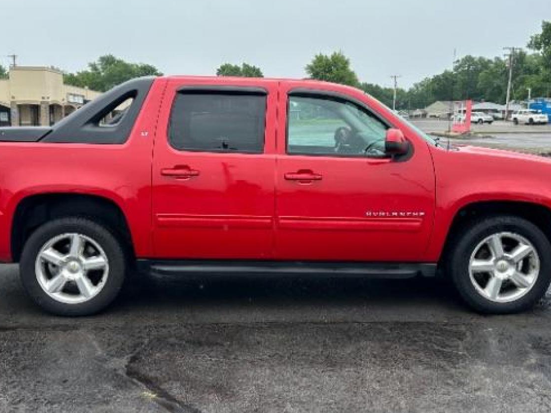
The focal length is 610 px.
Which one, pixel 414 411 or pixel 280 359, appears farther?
pixel 280 359

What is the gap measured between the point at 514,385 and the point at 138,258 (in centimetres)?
279

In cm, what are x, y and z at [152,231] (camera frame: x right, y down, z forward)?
(-94, 19, 460)

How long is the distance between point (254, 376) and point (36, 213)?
7.31ft

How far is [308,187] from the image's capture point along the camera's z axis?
4.58 meters

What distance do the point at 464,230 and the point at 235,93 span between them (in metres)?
2.12

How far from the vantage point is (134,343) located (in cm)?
421

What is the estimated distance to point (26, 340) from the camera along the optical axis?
4221mm

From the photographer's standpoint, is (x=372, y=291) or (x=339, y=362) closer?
(x=339, y=362)

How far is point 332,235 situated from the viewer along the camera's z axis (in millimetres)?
4661

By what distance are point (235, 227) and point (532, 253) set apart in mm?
2365

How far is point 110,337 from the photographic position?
4.29 meters

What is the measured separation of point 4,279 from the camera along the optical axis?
576 cm

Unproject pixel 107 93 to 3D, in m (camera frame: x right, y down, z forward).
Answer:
(-1.31, -0.88, 4.66)

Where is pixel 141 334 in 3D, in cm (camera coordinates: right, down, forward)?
(-98, 93, 438)

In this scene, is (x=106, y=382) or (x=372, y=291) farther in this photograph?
(x=372, y=291)

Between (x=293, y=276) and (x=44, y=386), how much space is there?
199 centimetres

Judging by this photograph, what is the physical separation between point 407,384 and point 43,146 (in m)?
3.08

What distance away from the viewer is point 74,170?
14.8 feet

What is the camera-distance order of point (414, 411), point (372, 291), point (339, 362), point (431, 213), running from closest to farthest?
1. point (414, 411)
2. point (339, 362)
3. point (431, 213)
4. point (372, 291)

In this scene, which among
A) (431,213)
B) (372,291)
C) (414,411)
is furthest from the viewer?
(372,291)

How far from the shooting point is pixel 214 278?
4.84m

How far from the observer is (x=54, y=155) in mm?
4499
